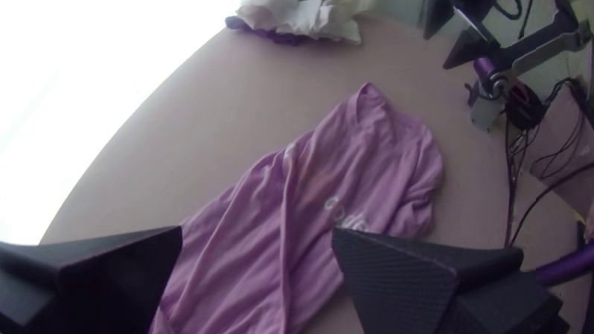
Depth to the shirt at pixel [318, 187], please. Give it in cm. Looks like 34.1 cm.
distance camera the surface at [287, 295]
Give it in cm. Approximately 26.9 cm.
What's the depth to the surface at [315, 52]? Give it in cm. Its depth is about 53.0 cm.
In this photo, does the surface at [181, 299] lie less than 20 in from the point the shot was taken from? Yep.
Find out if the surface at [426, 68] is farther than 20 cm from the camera Yep.
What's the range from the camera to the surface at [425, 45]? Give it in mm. Around 545 mm.
